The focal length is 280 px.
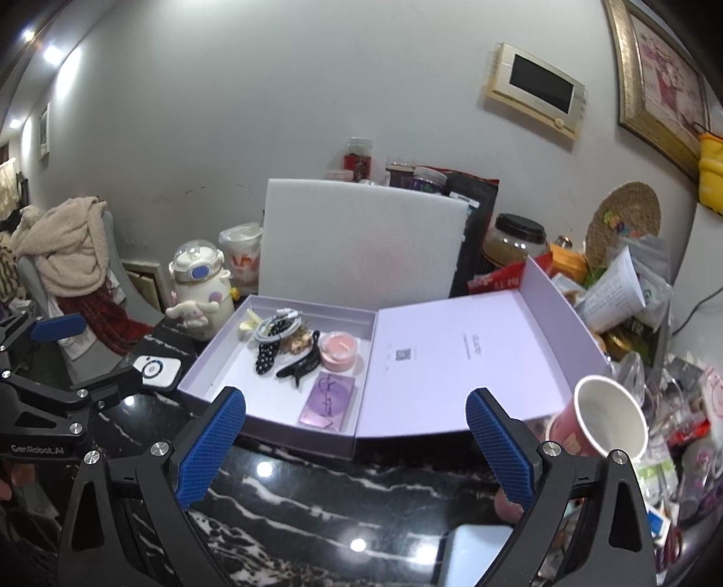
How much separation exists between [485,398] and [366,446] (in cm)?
24.7

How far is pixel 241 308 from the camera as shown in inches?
16.94

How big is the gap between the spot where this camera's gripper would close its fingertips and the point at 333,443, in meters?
0.18

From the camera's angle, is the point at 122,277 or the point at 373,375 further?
the point at 122,277

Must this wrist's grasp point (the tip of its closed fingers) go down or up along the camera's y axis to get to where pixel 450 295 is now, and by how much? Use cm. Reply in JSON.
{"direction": "up", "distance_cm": 5.6}

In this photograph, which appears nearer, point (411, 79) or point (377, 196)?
point (377, 196)

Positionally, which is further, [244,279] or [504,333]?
[244,279]

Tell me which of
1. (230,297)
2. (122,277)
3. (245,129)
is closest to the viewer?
(230,297)

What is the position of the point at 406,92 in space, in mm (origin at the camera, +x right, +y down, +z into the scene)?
(107, -458, 454)

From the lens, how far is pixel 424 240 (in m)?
0.39

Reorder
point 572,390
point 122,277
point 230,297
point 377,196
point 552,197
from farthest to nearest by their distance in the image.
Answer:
1. point 122,277
2. point 552,197
3. point 230,297
4. point 377,196
5. point 572,390

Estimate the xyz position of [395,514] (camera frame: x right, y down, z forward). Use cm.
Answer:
(4.0, 21.5, 23.1)

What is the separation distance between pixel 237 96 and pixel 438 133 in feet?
1.67

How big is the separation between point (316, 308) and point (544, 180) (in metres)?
0.57

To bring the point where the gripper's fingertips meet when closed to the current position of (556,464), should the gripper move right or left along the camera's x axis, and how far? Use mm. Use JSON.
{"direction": "right", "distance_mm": 56}

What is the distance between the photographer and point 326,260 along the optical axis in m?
0.45

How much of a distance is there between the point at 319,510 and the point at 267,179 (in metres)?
0.69

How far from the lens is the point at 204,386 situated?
1.097 ft

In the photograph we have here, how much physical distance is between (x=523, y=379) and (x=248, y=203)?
72.3 centimetres

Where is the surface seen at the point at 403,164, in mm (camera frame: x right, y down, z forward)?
(86, -266, 460)

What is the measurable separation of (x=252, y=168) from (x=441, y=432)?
2.313 feet

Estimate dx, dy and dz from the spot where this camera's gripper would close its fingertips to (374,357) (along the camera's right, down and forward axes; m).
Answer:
(0.021, 0.024, 0.211)

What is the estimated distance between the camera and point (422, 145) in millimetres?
510

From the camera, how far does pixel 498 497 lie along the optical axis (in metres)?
0.23

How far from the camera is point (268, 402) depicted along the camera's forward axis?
34.3 centimetres

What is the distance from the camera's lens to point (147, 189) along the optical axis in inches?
27.92

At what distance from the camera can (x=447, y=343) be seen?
32.0 centimetres
